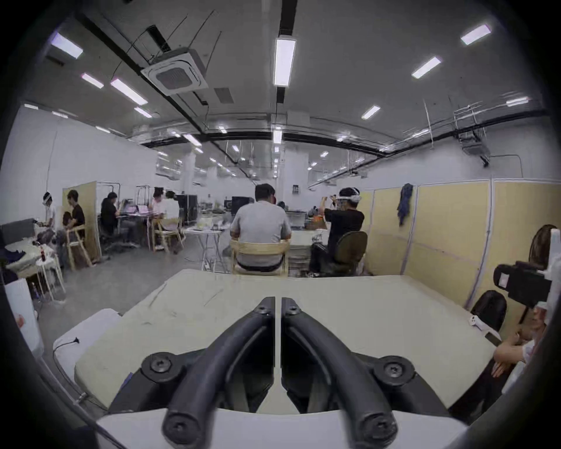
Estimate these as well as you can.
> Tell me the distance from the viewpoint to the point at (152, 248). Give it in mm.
approximately 2821 millimeters
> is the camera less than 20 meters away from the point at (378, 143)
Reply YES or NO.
YES
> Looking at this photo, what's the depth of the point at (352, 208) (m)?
approximately 1.881 meters
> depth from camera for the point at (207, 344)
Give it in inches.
approximately 20.2 inches
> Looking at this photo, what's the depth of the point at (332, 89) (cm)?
approximately 435.4 centimeters
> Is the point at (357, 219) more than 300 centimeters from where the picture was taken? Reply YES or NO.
NO
